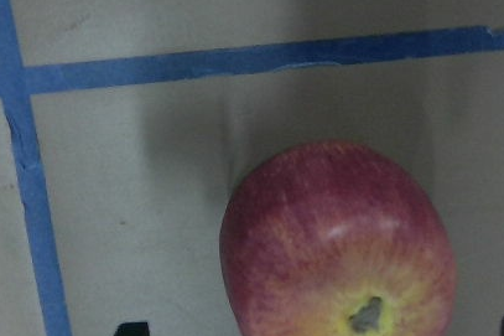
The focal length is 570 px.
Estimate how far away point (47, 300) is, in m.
0.225
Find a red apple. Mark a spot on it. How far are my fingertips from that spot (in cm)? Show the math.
Where the fingertips would meet: at (321, 332), depth ≈ 16.0 cm
Red apple: at (338, 263), depth ≈ 16.2 cm
Ahead = object depth - fingertip depth = 16.2 - 16.0 = 0.2 cm
Right of the fingertips ≈ 0.5 cm
Down from the fingertips ≈ -1.9 cm
Straight-line distance = sqrt(ahead^2 + right^2 + down^2) = sqrt(0.2^2 + 0.5^2 + (-1.9)^2) = 2.0 cm
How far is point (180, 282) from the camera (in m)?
0.227
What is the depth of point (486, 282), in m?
0.238
